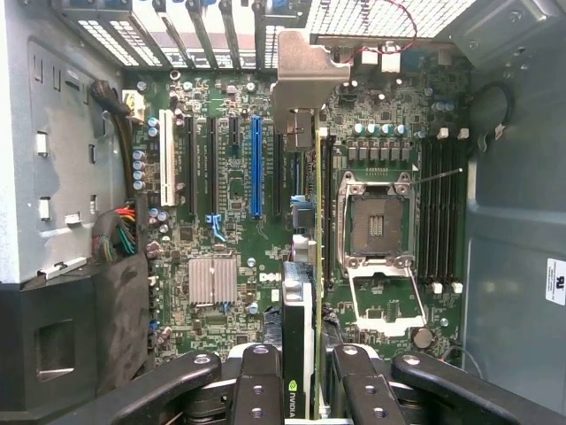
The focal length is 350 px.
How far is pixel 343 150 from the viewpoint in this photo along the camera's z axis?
33.3cm

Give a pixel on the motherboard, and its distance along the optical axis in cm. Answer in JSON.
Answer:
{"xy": [230, 203], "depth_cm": 33.1}

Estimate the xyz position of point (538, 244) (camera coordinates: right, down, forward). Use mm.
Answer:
(190, 21, 256)

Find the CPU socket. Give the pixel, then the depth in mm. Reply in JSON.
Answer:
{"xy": [377, 221], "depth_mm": 339}

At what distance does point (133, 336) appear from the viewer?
0.911ft

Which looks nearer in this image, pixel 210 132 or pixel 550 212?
pixel 550 212

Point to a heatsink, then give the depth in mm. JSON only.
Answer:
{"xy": [212, 278], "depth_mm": 331}

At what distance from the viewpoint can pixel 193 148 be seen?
322 mm

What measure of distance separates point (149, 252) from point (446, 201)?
0.950ft

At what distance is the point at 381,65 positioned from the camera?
0.302 meters

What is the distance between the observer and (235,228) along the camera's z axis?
0.332 metres

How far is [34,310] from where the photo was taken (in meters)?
0.187

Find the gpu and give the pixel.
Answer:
[298, 293]

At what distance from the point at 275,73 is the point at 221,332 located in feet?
0.831

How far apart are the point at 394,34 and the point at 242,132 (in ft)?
0.508

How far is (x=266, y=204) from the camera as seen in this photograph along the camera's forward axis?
0.332 m

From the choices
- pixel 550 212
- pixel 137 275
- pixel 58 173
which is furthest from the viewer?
pixel 137 275

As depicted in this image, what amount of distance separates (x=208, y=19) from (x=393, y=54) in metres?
0.164

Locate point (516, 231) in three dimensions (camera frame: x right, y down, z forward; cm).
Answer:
(18.9, 1.2, 27.7)

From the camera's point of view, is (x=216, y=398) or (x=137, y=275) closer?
(x=216, y=398)

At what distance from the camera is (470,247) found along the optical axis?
339mm
